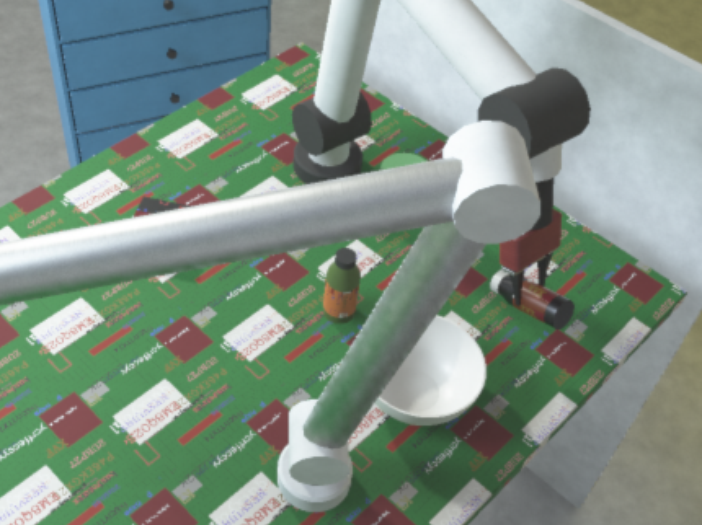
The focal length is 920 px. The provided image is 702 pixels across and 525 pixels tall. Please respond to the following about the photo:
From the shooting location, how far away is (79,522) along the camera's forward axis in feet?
3.661

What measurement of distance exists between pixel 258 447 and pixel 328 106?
53.8 cm

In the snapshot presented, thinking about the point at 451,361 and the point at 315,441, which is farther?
the point at 451,361

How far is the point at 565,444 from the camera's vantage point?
2.110m

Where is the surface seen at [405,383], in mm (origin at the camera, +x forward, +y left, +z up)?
(1291, -76, -169)

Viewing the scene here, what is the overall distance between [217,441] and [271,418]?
0.260 feet

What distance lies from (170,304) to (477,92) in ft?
1.794

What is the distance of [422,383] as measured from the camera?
1293 millimetres

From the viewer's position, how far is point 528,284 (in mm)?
1242

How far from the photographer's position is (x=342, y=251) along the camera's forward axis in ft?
4.200

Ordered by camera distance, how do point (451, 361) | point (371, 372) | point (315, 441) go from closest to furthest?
point (371, 372) < point (315, 441) < point (451, 361)

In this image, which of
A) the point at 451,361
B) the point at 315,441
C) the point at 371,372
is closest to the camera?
the point at 371,372

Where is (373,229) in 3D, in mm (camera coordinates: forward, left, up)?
(779, -18, 28)

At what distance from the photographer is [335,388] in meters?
1.009

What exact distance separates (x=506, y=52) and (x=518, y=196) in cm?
40.0

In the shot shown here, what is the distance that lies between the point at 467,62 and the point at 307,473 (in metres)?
0.526

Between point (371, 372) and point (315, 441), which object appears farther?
point (315, 441)

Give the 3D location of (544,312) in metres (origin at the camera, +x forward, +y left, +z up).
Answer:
(1.211, -0.250, -0.065)

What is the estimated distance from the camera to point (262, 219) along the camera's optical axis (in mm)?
771

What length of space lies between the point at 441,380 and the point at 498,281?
16.1 centimetres

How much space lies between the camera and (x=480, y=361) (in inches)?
49.27

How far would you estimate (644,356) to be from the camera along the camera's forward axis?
1790 millimetres
